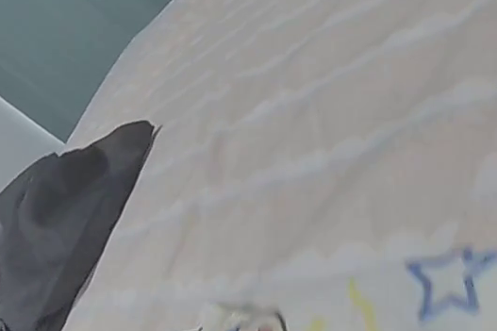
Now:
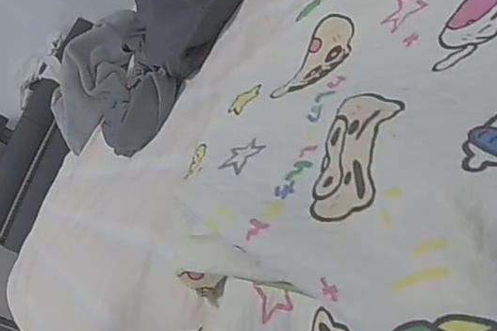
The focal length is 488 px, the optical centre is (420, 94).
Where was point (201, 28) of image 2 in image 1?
[54, 296]
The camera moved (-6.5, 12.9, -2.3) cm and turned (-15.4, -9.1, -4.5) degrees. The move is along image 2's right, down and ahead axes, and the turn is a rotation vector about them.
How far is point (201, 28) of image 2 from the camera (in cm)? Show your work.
Match in image 1: (54, 296)
Lens distortion: too large to triangulate
Depth ≈ 51.5 cm
